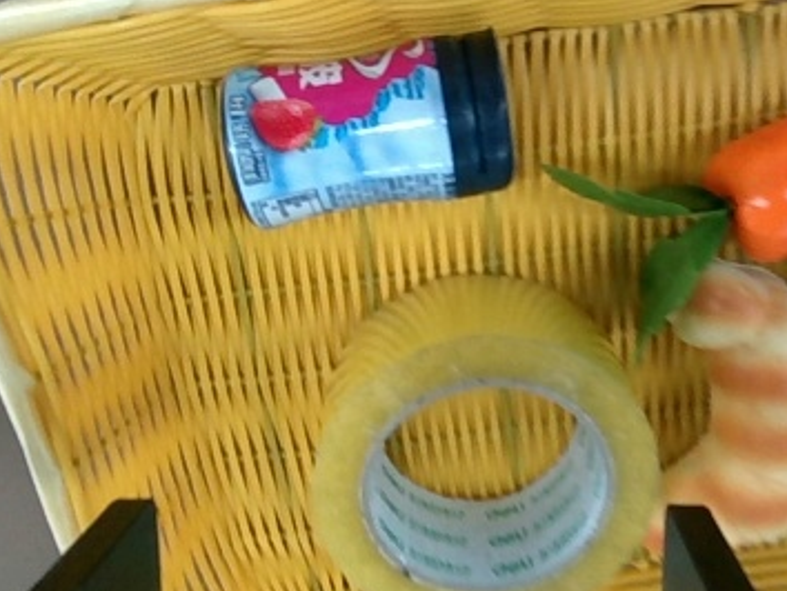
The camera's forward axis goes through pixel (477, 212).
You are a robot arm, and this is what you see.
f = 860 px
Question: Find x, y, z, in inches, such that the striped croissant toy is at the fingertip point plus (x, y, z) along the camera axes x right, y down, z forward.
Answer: (4.3, 0.5, 4.9)

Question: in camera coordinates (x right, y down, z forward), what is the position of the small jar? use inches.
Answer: (-1.2, -0.9, 9.3)

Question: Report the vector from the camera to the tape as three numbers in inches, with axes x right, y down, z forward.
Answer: (0.1, 1.4, 10.5)

